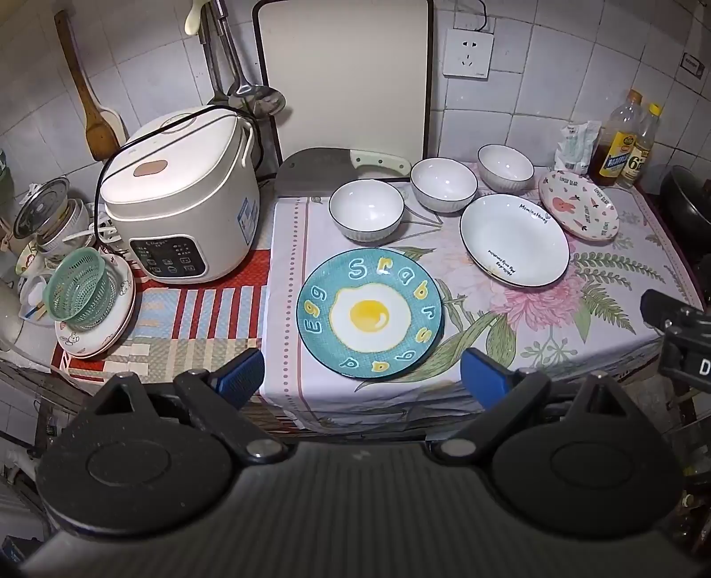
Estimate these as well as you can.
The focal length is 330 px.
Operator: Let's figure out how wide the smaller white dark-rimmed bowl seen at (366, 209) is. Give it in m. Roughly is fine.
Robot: 0.12 m wide.
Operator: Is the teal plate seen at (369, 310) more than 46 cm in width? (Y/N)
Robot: N
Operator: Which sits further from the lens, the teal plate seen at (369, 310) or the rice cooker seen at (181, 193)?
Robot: Probably the teal plate.
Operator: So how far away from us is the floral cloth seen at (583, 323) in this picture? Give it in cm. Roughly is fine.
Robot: I'd say 45 cm.
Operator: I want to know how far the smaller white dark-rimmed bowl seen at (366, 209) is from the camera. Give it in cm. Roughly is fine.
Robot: 56 cm.
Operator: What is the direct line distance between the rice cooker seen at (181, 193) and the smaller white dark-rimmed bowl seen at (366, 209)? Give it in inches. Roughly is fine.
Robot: It comes to 12 in.
